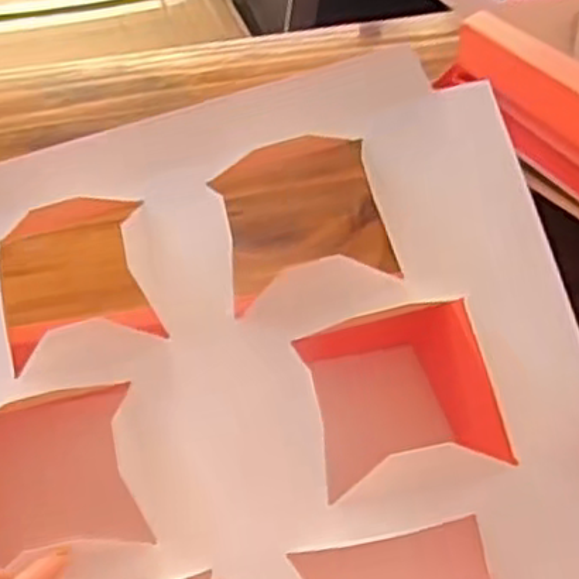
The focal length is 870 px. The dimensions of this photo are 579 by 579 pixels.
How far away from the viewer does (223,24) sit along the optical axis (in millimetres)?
1446

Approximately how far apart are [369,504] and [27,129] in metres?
0.466

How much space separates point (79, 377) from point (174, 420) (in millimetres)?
60

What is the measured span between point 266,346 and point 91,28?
1095mm

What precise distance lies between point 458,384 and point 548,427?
44mm

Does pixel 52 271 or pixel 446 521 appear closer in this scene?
pixel 446 521

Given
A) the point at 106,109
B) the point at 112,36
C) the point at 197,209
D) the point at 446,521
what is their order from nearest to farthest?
the point at 446,521 < the point at 197,209 < the point at 106,109 < the point at 112,36

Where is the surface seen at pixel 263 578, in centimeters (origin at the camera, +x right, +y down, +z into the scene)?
(-1.2, 13.3, 38.9)

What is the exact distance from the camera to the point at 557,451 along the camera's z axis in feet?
1.326

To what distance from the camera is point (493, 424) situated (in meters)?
0.404

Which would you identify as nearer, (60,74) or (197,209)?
(197,209)

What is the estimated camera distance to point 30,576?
12.76 inches

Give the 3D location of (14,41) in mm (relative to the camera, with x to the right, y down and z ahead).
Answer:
(-424, -374, 1357)

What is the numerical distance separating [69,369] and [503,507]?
0.228 m

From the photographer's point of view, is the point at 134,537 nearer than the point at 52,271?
Yes

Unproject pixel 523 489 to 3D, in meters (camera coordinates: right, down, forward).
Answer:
(0.104, 0.091, 0.396)

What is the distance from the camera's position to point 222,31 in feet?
4.715

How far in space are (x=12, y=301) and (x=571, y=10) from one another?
0.489 metres

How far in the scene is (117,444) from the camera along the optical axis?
16.84 inches

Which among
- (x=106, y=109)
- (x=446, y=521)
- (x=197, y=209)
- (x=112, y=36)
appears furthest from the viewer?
(x=112, y=36)

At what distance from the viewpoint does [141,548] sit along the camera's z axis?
1.314 feet

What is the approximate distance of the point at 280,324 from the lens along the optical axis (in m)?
0.446

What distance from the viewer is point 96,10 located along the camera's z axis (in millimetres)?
1424
